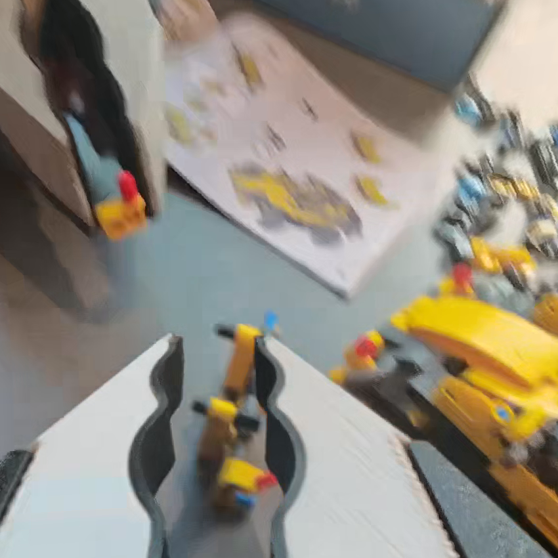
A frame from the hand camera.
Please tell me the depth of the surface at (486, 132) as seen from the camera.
37.8 centimetres
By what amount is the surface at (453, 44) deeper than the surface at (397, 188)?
5.5 centimetres
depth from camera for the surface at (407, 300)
26.9 centimetres
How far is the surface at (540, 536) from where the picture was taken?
17.3 centimetres
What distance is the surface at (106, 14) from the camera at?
18.1 centimetres
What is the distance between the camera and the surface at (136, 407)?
10.0 centimetres
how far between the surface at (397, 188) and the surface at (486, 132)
9.4 centimetres
